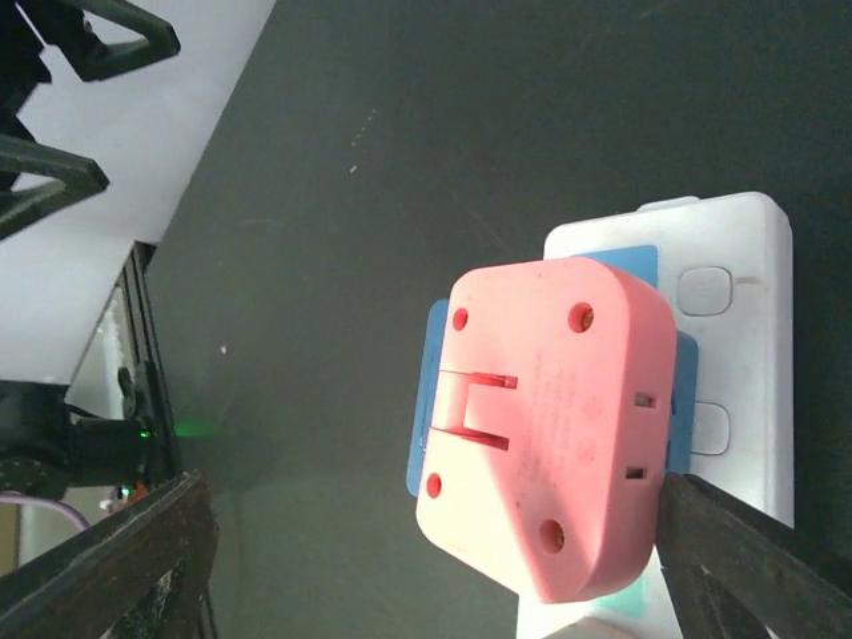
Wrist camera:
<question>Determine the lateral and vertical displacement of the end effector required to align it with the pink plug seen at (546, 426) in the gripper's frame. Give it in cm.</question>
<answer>2.1 to the right and 1.0 up</answer>
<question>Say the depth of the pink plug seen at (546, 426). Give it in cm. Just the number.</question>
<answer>10.0</answer>
